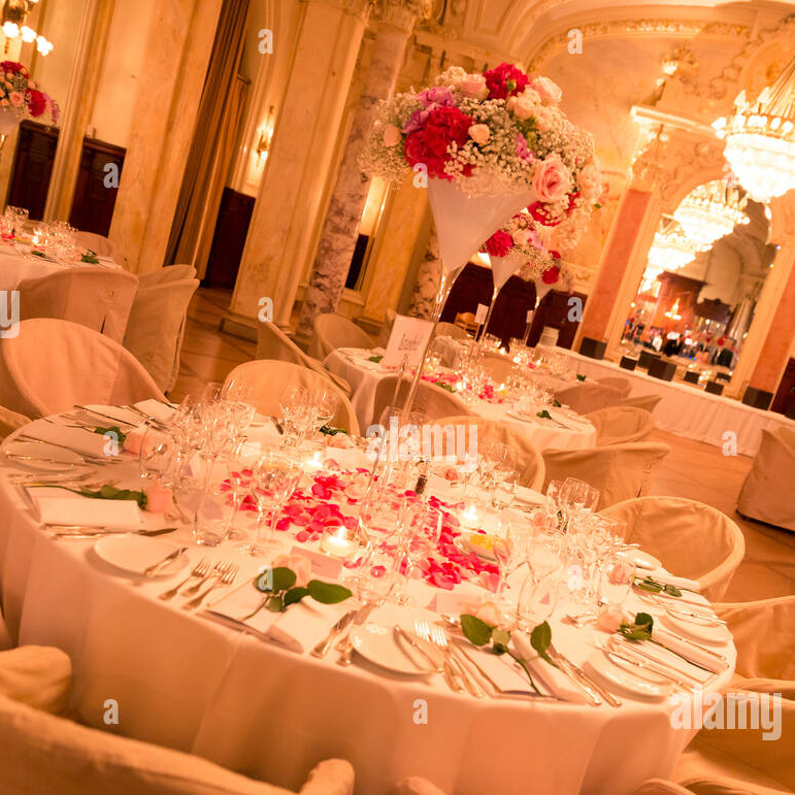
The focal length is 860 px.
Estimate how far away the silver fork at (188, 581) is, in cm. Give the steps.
Edges: (162, 600), (209, 560)
Real size ≈ 12.1 cm
Size in pixels = √((209 - 162)² + (600 - 560)²) = 62 px
Depth = focal length · real size / size in pixels = 860 · 12.1 / 62 = 167.8 cm
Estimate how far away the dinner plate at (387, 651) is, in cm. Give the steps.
Edges: (359, 625), (429, 676)
Real size ≈ 16.0 cm
Size in pixels = √((429 - 359)² + (676 - 625)²) = 87 px
Depth = focal length · real size / size in pixels = 860 · 16.0 / 87 = 158.2 cm
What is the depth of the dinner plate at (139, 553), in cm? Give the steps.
Edges: (92, 551), (185, 558)
Real size ≈ 18.3 cm
Size in pixels = √((185 - 92)² + (558 - 551)²) = 93 px
Depth = focal length · real size / size in pixels = 860 · 18.3 / 93 = 169.2 cm
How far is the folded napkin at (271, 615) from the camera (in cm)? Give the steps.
Edges: (226, 594), (326, 639)
Real size ≈ 20.3 cm
Size in pixels = √((326 - 226)² + (639 - 594)²) = 110 px
Depth = focal length · real size / size in pixels = 860 · 20.3 / 110 = 158.7 cm
